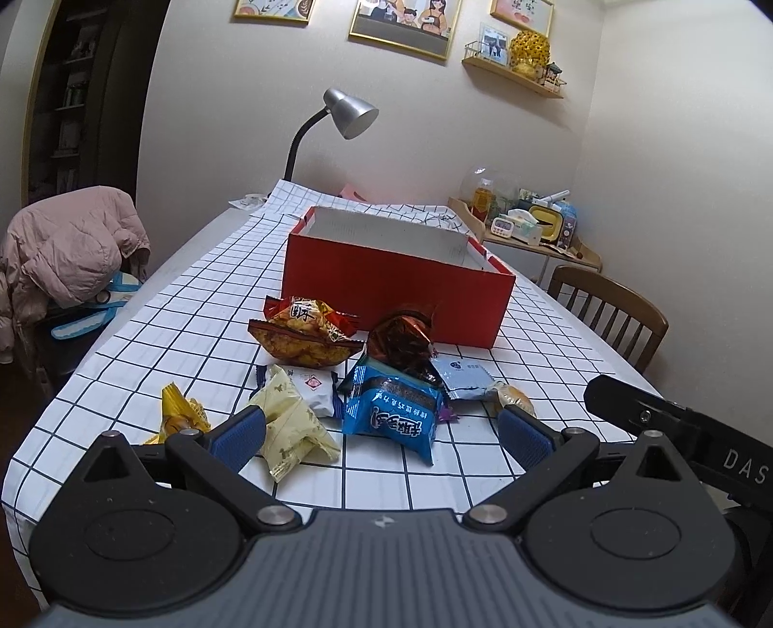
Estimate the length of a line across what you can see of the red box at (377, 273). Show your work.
Real span ≈ 27.2 cm
Edge pixels: (285, 257), (509, 297)
Span in the image = √((509 − 285)² + (297 − 257)²) = 228 px
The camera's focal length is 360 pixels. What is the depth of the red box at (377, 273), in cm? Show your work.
Depth = focal length × real span / span in the image = 360 × 27.2 / 228 = 42.9 cm
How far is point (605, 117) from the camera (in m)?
1.183
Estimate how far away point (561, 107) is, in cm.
125.3
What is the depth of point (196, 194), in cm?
116.9
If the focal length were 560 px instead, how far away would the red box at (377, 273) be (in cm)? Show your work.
Depth = focal length × real span / span in the image = 560 × 27.2 / 228 = 66.8 cm
